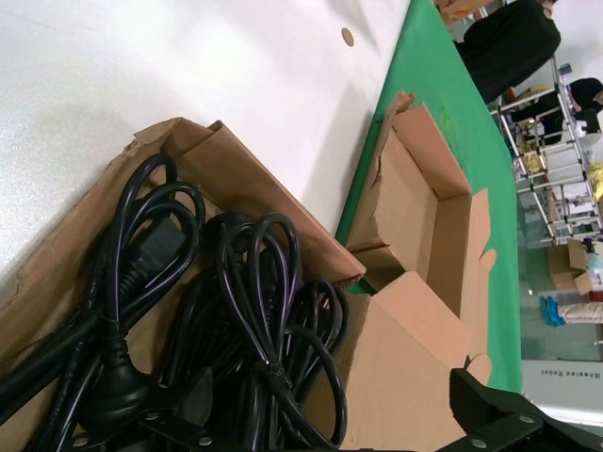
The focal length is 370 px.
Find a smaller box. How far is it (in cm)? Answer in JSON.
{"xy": [568, 266], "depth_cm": 468.7}
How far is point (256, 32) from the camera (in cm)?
36.0
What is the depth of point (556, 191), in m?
4.792
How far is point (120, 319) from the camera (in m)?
0.184
